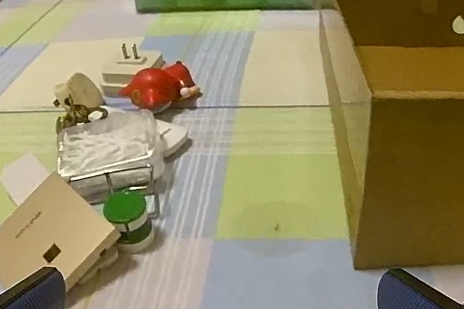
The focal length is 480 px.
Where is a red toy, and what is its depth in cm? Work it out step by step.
Location: (160, 88)
Edge pixels: (129, 98), (191, 75)
Size in pixels = √((191 − 129)² + (98 − 75)²) = 66 px
Physical size ≈ 6.8 cm
Distance = focal length × physical size / size in pixels = 480 × 6.8 / 66 = 49.5 cm
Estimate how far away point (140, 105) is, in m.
0.459
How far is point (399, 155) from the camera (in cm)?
24.2
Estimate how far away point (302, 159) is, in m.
0.400
